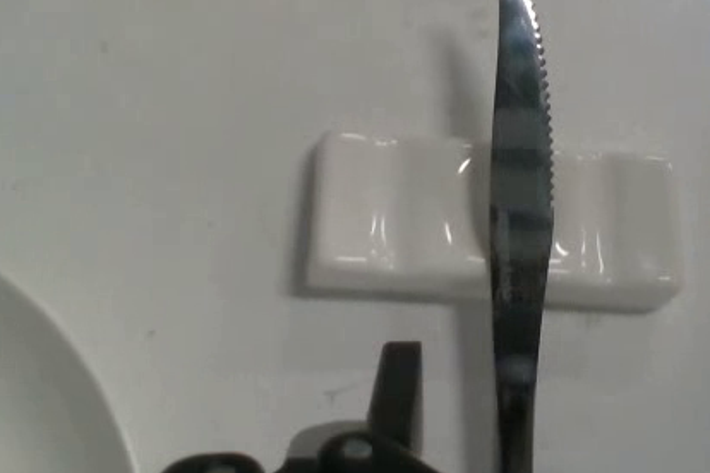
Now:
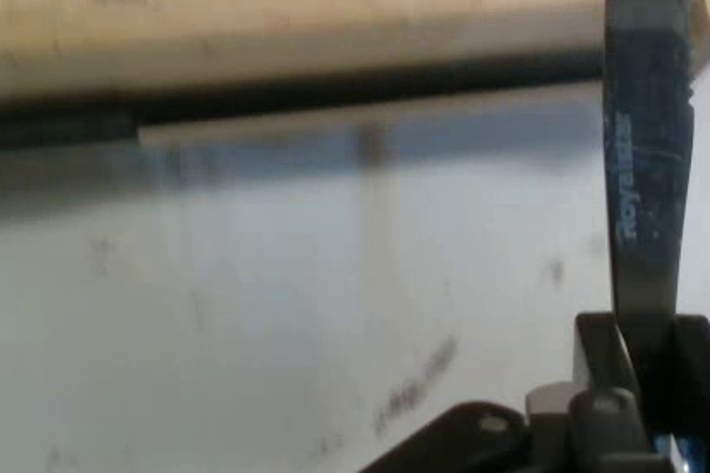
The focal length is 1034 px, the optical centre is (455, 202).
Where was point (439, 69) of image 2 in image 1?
out of view
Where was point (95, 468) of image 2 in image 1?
out of view
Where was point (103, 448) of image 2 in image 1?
out of view
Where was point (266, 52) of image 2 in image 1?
out of view
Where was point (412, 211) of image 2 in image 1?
out of view
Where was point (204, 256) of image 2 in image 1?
out of view
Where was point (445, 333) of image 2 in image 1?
out of view
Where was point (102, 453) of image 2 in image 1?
out of view
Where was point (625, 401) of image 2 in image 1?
on the gripper
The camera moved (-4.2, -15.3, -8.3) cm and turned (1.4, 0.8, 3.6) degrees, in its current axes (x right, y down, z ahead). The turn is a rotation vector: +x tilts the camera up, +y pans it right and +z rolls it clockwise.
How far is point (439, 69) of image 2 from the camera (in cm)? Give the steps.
Match in image 1: out of view, so can't triangulate
Depth: about 36.1 cm
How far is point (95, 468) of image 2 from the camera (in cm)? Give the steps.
Match in image 1: out of view, so can't triangulate
Depth: about 37.7 cm
